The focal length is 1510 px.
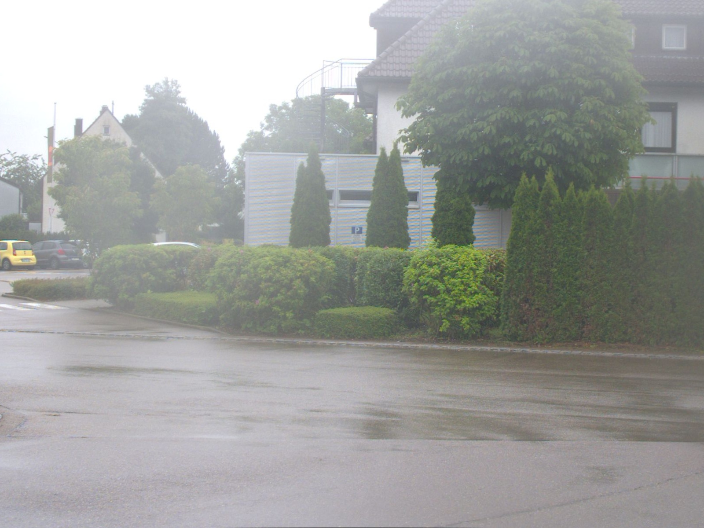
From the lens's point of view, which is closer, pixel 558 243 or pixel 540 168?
pixel 558 243

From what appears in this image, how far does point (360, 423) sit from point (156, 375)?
5801 millimetres

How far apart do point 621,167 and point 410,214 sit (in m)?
8.88

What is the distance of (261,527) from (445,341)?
1957 centimetres

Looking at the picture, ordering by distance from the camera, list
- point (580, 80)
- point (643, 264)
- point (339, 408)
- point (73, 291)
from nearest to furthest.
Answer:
point (339, 408)
point (643, 264)
point (580, 80)
point (73, 291)

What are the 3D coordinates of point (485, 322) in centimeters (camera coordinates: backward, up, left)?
(-2740, -105, -242)

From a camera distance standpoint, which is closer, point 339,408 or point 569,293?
point 339,408

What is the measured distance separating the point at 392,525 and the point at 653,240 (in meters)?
18.8

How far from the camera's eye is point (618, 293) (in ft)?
87.0

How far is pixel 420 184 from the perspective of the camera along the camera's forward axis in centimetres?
4269

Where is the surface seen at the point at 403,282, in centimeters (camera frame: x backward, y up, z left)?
(-2932, -35, -100)

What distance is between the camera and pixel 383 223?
131 ft

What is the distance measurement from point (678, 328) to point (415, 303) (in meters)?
5.54

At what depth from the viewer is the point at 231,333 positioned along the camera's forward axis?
95.2 feet

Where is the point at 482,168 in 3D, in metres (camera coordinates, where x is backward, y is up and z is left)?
(-31.53, 1.98, -2.73)

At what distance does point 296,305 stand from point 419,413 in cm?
1362

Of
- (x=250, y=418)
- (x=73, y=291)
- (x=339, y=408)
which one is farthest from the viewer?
(x=73, y=291)

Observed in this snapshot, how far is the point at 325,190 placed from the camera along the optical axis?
3973cm

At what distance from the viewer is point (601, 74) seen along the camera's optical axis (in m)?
30.7

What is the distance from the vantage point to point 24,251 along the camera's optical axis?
73.2 m

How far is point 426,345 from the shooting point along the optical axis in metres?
26.5

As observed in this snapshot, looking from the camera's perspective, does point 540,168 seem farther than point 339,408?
Yes

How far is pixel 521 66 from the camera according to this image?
1202 inches
